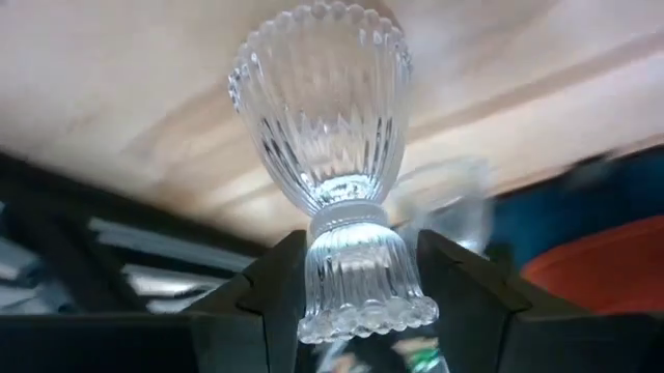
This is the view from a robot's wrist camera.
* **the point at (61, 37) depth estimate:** 11.5 cm
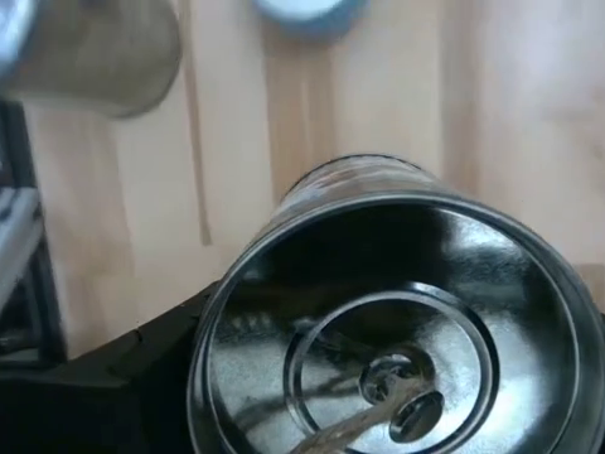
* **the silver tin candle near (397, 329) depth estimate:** 7.0 cm
